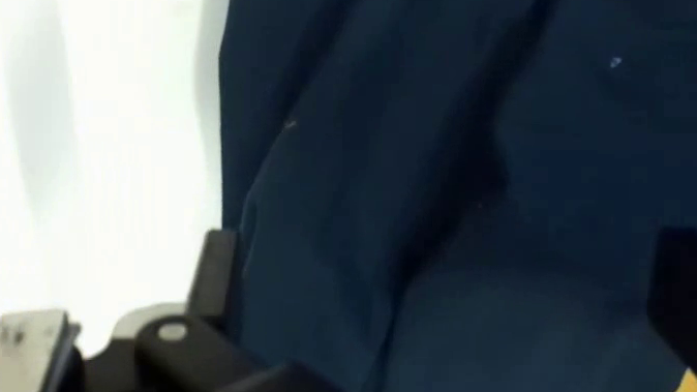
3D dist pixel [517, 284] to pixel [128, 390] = 0.19 m
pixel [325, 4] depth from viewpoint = 0.23 m
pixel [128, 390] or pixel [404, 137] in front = pixel [128, 390]
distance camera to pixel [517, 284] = 0.27 m
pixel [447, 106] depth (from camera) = 0.25 m
